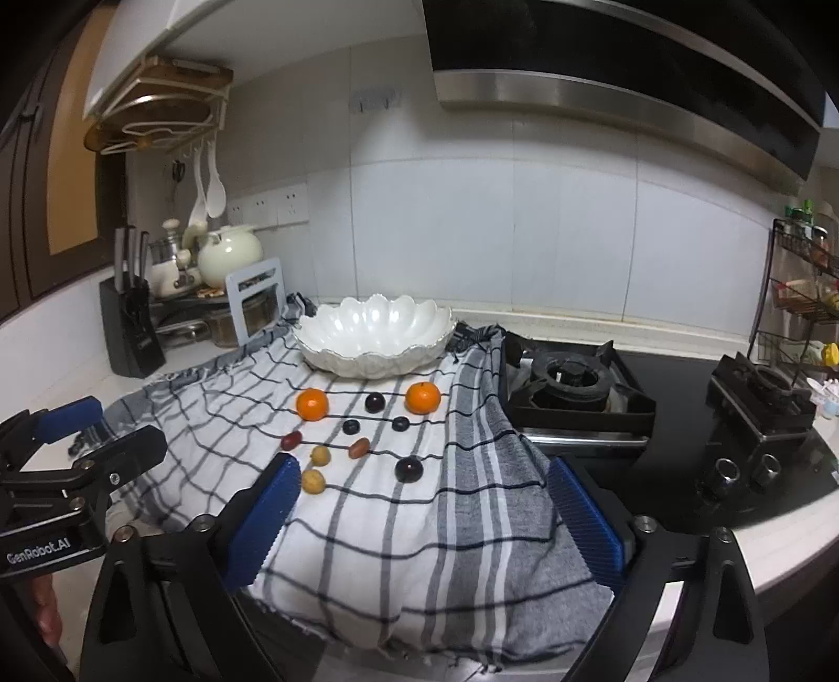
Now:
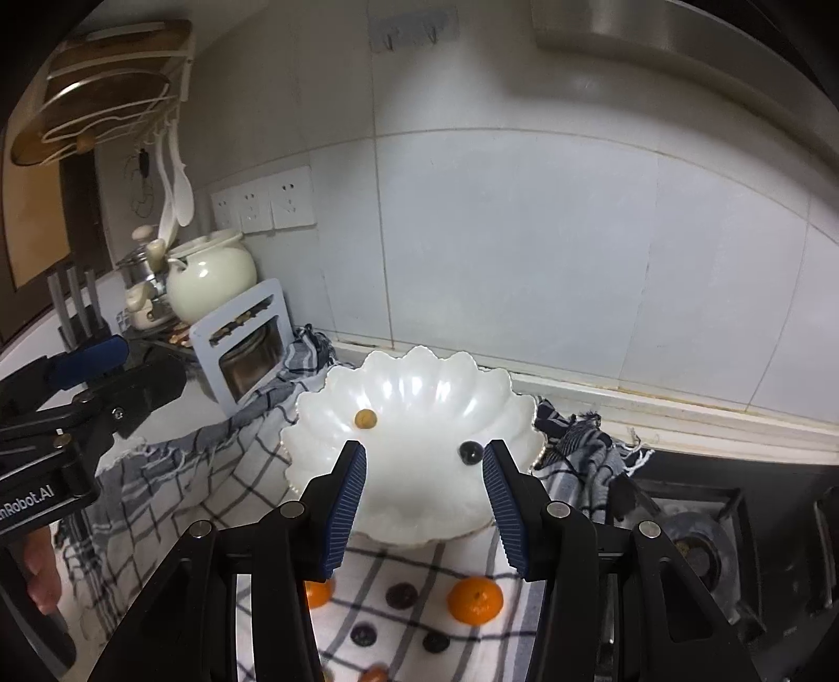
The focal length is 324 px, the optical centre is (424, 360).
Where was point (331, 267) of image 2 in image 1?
[317, 249]
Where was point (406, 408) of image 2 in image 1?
[368, 329]
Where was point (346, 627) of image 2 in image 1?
[339, 427]
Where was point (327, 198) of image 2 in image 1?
[317, 203]
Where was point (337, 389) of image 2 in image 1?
[324, 316]
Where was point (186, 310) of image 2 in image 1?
[214, 273]
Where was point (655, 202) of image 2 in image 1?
[513, 188]
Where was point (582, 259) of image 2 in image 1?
[472, 227]
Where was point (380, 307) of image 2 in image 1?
[350, 273]
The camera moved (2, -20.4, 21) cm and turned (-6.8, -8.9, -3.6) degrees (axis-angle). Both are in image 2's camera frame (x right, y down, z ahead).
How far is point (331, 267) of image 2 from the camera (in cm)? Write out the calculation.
In image 1: (317, 249)
Lens distortion: too large to triangulate
Estimated depth: about 45.5 cm
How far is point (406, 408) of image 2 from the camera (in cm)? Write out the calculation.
In image 1: (368, 329)
Lens distortion: small
Without the rotation = (368, 329) rotated by (6.8, 8.9, 3.6) degrees = (422, 288)
Disparity in y = 288 - 408 = -120 px
Pixels from centre = 288 - 360 = -72 px
Depth = (focal length * move down - pixels from centre * move ahead) / disparity = (324 * (-20.4) - (-72) * 21) / (-120) = (-6609.6 - (-1512)) / (-120) = -5097.6 / (-120) = 42.5 cm
